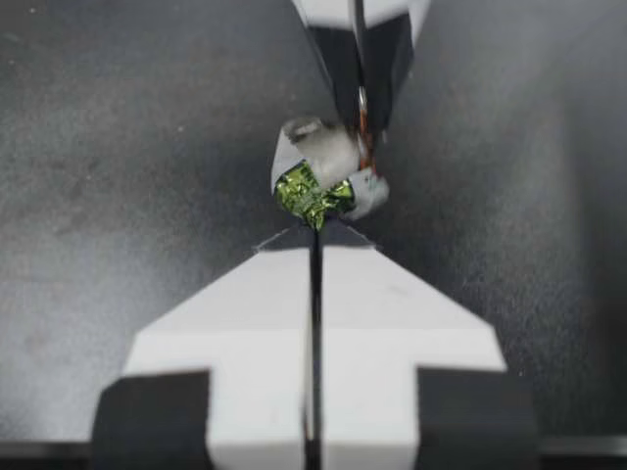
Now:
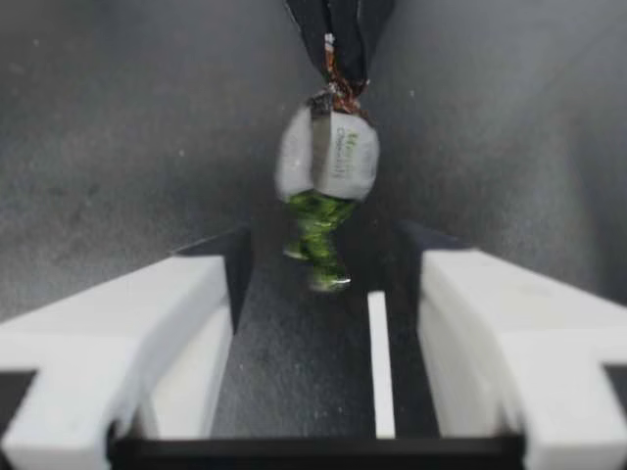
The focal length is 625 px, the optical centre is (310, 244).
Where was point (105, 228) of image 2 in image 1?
[105, 203]
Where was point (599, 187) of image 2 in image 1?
[589, 175]
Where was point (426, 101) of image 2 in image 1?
[424, 83]
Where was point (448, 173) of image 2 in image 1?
[444, 157]
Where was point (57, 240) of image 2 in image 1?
[57, 214]
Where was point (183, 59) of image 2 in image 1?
[182, 32]
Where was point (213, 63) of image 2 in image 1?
[212, 37]
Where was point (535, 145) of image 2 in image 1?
[529, 131]
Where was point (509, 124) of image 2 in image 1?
[505, 109]
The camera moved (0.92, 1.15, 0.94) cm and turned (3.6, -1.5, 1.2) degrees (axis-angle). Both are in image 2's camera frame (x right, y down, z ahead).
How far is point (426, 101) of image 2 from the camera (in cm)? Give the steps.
In image 1: (424, 83)
Lens distortion: small
Corrected for the turn = (424, 83) rotated by (-3.6, 1.5, -1.2) degrees = (436, 121)
Parallax in y = 121 - 101 = 20 px
Pixels from centre = 121 - 244 = -123 px
Depth = (focal length × move down - pixels from centre × move ahead) / parallax = (625 × 1.15 - (-123) × 0.94) / 20 = (718.75 - (-115.62)) / 20 = 834.37 / 20 = 41.7 cm
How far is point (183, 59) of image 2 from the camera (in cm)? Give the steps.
In image 1: (182, 32)
Lens distortion: small
Corrected for the turn = (182, 32) rotated by (-3.6, 1.5, -1.2) degrees = (197, 78)
Parallax in y = 78 - 59 = 19 px
Pixels from centre = 78 - 244 = -166 px
Depth = (focal length × move down - pixels from centre × move ahead) / parallax = (625 × 1.15 - (-166) × 0.94) / 19 = (718.75 - (-156.04)) / 19 = 874.79 / 19 = 46.0 cm
